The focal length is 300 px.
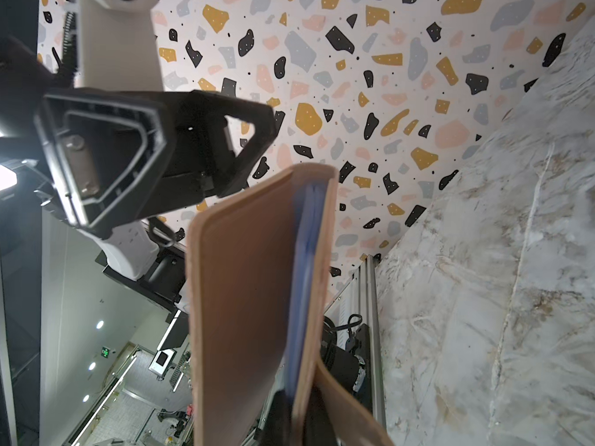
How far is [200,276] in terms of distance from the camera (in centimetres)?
6.9

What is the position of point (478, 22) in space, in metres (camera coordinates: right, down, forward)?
(0.313, -0.324, 0.523)

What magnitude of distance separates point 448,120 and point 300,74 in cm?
31.0

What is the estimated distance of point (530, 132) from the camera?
43.2 centimetres

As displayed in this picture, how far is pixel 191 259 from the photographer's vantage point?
67 millimetres

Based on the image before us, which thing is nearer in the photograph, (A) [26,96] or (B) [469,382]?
(A) [26,96]

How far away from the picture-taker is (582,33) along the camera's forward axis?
442 mm

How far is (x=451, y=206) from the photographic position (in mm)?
523

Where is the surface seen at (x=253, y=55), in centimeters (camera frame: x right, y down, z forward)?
(-9.0, -32.5, 62.7)

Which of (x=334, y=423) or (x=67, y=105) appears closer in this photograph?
(x=334, y=423)

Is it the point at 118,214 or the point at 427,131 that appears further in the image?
the point at 427,131

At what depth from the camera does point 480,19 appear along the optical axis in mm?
521

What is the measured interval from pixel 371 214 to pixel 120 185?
24.91 inches

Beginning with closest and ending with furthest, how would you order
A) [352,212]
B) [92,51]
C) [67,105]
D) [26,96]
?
[67,105], [92,51], [26,96], [352,212]

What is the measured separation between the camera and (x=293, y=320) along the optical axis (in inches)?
3.17

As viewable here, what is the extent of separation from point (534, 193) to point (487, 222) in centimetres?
6.7

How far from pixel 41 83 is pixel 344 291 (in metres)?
0.708

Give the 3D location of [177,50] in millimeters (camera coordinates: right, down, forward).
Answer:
(-261, -349, 659)

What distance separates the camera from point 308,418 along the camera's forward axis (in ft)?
0.247

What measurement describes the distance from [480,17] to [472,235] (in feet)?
1.192

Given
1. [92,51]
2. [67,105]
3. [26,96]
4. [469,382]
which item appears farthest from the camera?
[469,382]

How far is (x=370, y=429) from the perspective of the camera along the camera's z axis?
7.8cm

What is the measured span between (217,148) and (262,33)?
1.693 ft
